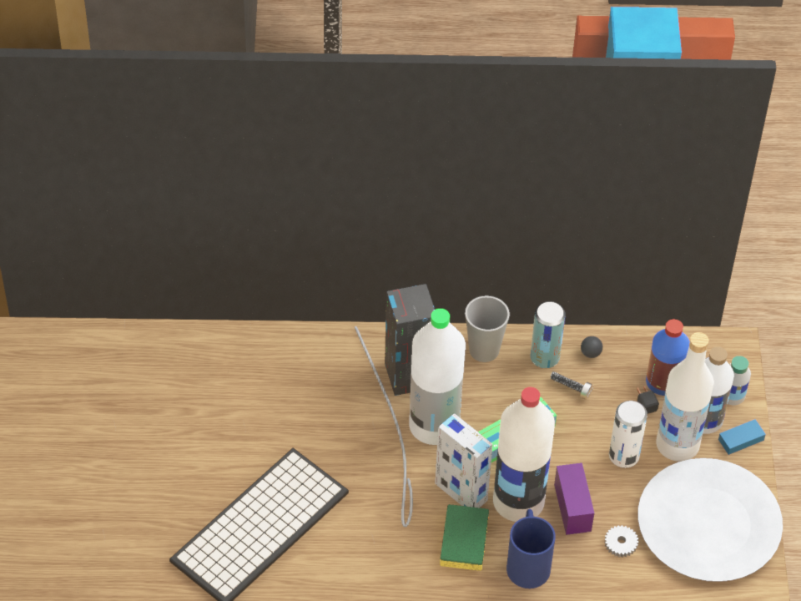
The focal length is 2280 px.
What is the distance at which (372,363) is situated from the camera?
4050mm

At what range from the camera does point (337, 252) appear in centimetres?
443.9

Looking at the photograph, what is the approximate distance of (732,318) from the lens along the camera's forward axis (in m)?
5.190

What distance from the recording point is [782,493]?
16.081 ft

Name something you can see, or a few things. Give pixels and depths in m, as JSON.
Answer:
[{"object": "plate", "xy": [710, 519], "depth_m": 3.865}, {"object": "can", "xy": [547, 335], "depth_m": 3.974}]

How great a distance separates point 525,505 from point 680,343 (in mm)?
400

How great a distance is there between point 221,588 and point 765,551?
910 millimetres

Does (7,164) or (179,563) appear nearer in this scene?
(179,563)

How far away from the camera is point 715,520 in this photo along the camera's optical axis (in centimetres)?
386.4

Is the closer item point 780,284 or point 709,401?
point 709,401

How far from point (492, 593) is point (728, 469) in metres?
0.477

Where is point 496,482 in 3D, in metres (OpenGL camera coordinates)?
(0.160, -0.306, -3.825)

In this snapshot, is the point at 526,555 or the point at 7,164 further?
the point at 7,164

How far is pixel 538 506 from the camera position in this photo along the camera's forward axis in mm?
3843

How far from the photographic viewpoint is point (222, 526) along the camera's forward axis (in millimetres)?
3826

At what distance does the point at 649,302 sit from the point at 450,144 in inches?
24.61

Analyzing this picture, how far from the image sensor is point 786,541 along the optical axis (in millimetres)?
4828

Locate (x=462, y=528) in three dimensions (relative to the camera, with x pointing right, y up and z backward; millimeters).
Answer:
(104, -383, -3819)
